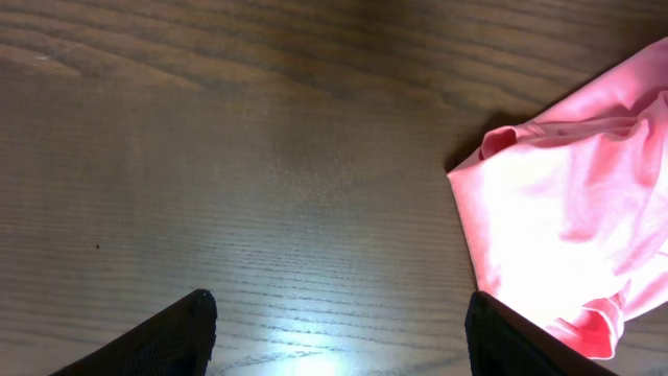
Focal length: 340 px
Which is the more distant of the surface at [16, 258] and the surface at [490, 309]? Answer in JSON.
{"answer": "surface at [16, 258]"}
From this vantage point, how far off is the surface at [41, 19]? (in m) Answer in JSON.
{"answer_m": 0.211}
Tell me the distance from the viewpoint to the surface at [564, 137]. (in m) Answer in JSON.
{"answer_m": 0.233}
